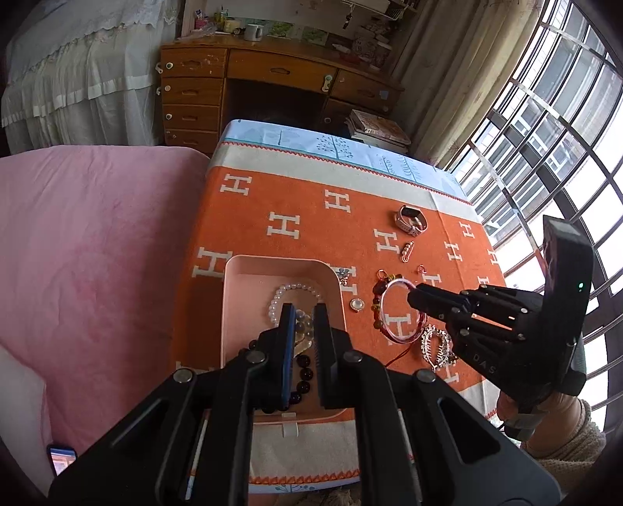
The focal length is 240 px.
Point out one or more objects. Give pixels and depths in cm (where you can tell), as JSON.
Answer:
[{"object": "pink tray", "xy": [234, 296], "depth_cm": 27.4}, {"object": "round brooch", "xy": [356, 304], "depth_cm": 31.0}, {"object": "white bead bracelet", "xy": [278, 296]}, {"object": "silver leaf brooch", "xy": [434, 343], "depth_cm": 30.6}]

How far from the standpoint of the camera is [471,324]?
0.14 m

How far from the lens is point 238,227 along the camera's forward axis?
13.08 inches

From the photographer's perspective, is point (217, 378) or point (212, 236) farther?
point (212, 236)

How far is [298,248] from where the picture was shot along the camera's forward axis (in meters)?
0.34

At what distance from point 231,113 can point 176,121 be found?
30.9cm

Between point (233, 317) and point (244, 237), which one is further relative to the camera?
point (244, 237)

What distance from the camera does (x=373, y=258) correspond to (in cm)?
36.4

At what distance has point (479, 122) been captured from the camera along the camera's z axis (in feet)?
1.90

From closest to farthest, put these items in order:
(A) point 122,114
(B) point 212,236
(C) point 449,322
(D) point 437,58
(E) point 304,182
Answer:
1. (C) point 449,322
2. (B) point 212,236
3. (E) point 304,182
4. (D) point 437,58
5. (A) point 122,114

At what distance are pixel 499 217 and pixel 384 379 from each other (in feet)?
3.17

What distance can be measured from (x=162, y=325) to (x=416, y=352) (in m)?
0.41

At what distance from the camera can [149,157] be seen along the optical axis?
51.8 cm

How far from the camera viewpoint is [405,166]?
56.4 cm

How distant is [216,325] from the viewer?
25.2 cm

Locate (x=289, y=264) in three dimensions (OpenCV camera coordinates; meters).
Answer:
(-0.019, 0.025, 0.281)

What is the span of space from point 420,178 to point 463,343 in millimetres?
519

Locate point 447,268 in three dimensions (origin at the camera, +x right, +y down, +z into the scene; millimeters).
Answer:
(271, 47, 399)
